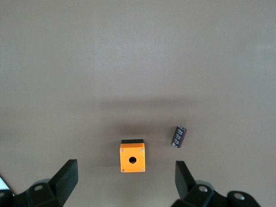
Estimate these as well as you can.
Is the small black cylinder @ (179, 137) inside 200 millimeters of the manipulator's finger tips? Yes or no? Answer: no
